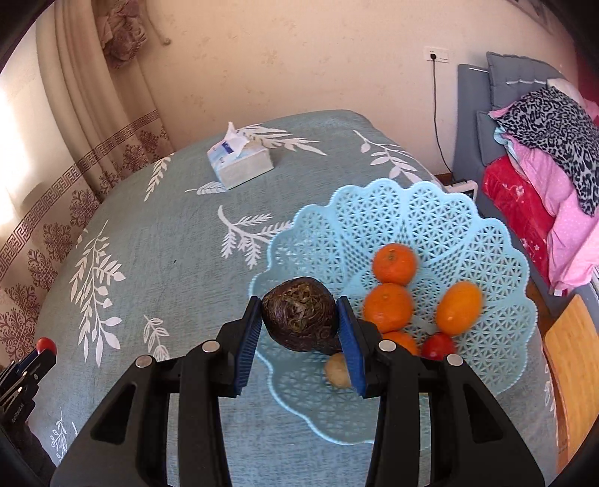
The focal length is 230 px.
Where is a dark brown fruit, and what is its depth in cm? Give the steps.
Position in the image: (298, 310)
Opposite edges: (295, 278), (304, 351)
Apparent size = sqrt((304 - 295)^2 + (351 - 278)^2) = 74 px
Actual size: about 3.7 cm
Distance from the camera = focal length * actual size / apparent size = 230 * 3.7 / 74 = 11.5 cm
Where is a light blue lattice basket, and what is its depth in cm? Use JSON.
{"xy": [331, 244], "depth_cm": 21.5}
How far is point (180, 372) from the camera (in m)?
0.060
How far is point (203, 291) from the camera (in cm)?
24.0
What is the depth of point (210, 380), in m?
0.061
